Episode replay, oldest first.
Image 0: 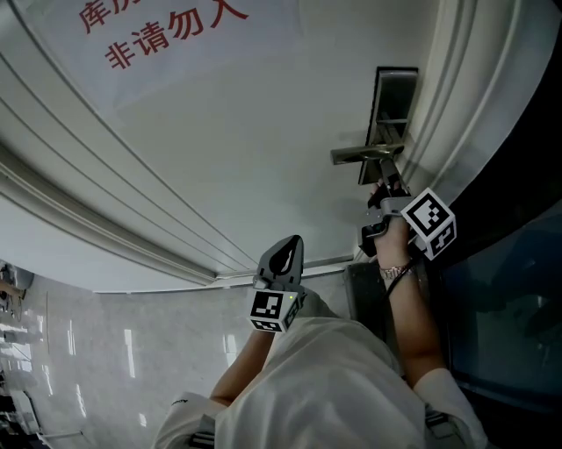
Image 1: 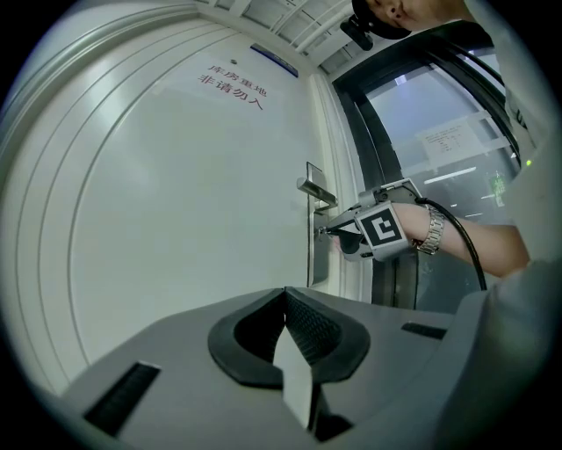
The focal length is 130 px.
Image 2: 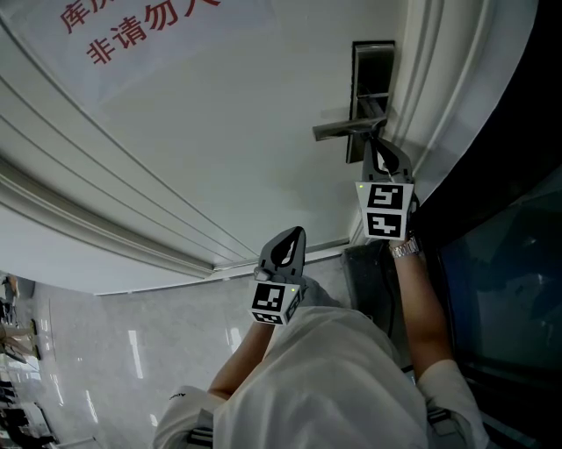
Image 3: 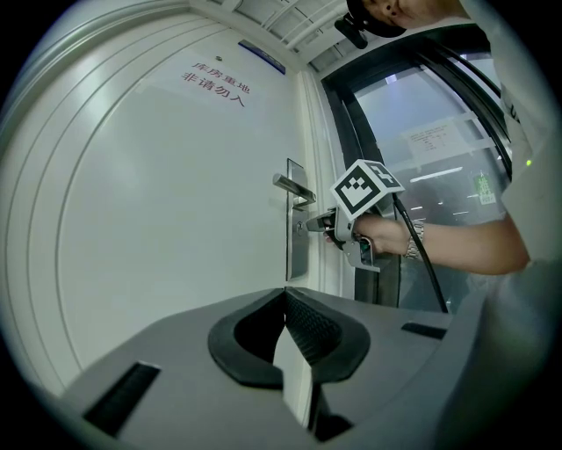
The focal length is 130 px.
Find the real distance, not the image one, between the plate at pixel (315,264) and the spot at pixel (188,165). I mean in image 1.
317 millimetres
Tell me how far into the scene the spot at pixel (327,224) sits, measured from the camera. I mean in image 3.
238 millimetres
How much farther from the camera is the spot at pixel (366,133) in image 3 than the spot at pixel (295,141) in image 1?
302 millimetres
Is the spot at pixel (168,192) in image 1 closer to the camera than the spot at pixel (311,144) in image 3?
yes
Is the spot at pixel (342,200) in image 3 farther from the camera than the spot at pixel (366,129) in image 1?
no
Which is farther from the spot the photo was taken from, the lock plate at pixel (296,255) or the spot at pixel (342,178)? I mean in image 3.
the lock plate at pixel (296,255)
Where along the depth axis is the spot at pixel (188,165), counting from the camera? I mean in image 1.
176 millimetres
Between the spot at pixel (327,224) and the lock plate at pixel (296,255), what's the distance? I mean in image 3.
120 millimetres
